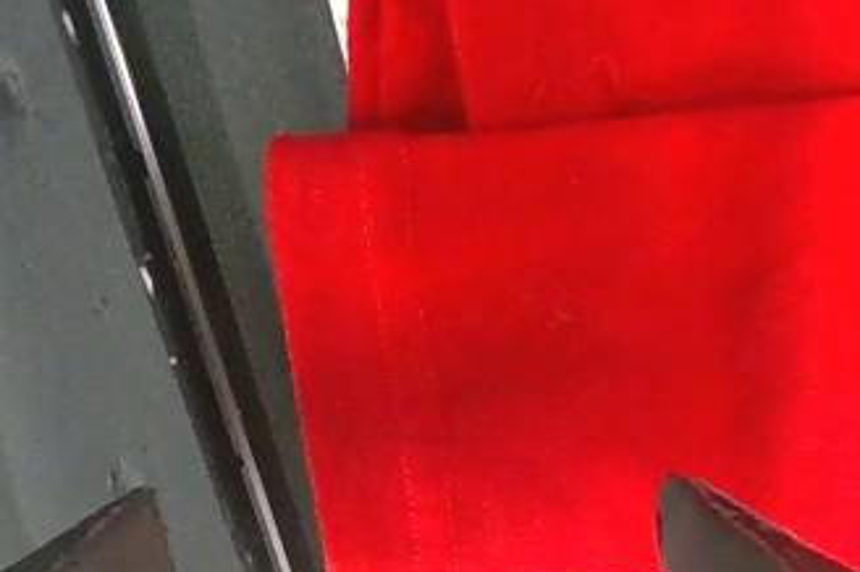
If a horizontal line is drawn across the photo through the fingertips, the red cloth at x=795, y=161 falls above it.
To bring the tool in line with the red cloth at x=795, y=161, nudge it right.
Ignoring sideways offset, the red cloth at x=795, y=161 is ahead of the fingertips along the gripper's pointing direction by 4 centimetres.
